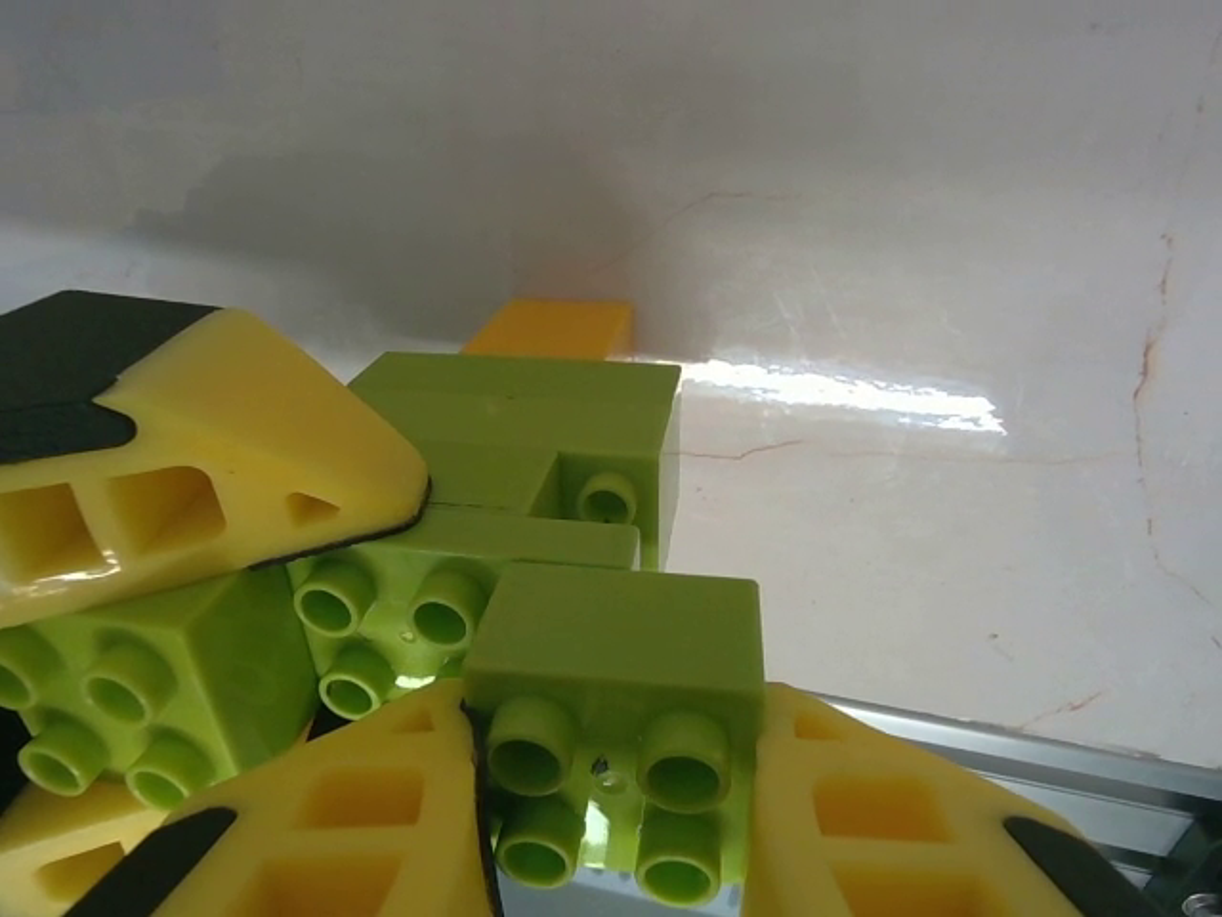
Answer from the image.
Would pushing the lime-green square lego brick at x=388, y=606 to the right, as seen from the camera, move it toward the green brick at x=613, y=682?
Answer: yes
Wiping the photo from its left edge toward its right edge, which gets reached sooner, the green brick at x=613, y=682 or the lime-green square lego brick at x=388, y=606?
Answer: the lime-green square lego brick
